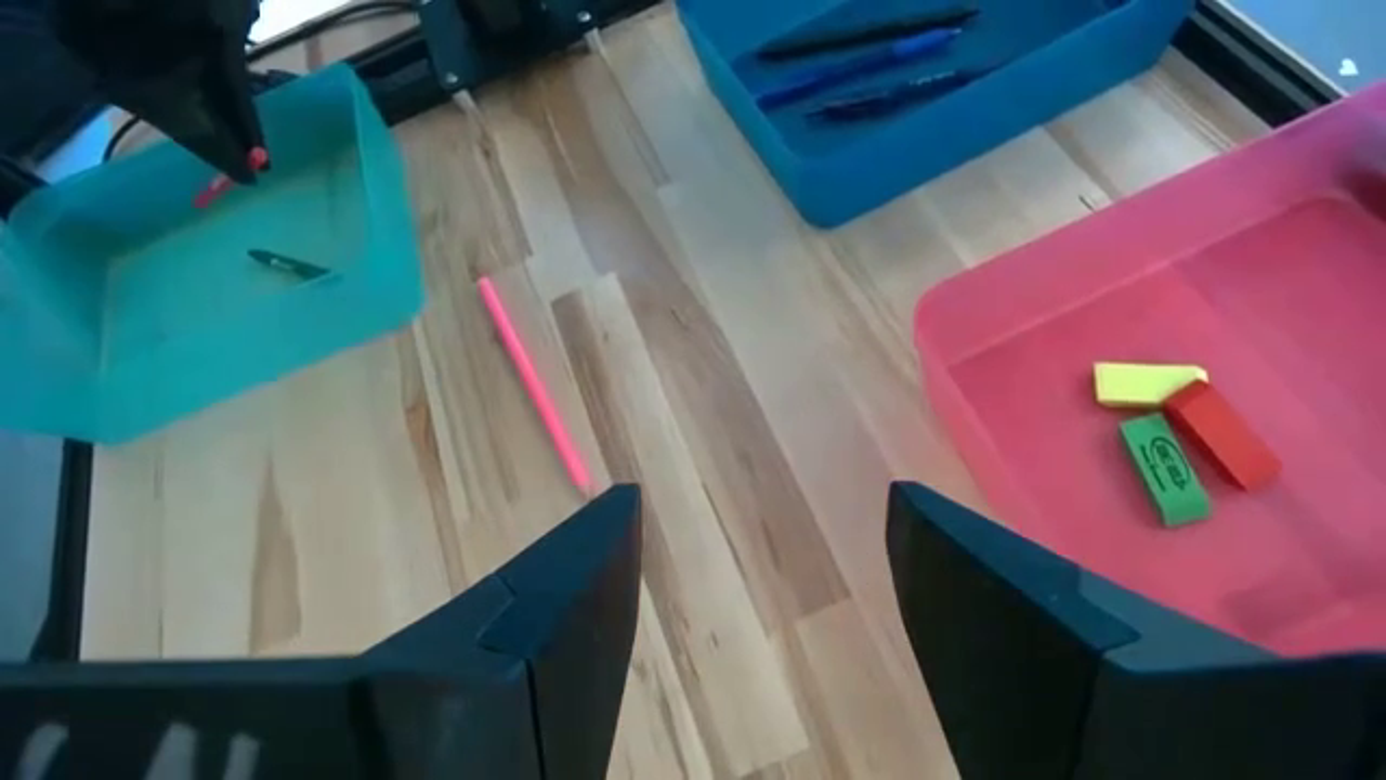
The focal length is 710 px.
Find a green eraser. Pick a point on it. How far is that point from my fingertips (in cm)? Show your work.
Where the fingertips would meet: at (773, 510), depth ≈ 10.9 cm
Green eraser: at (1161, 462), depth ≈ 31.1 cm
Forward = object depth − fingertip depth = 31.1 − 10.9 = 20.2 cm
Right of the fingertips ≈ 19.3 cm
Down from the fingertips ≈ 1.3 cm
Distance = √(forward² + right² + down²) = √(20.2² + 19.3² + 1.3²) = 28.0 cm
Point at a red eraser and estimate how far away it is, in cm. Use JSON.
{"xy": [1200, 412], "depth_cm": 31.2}
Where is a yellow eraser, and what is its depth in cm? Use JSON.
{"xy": [1138, 386], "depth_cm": 32.7}
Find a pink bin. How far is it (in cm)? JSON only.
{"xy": [1220, 274], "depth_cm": 35.2}
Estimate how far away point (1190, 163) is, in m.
0.38
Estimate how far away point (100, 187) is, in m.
0.49
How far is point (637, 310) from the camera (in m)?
0.42
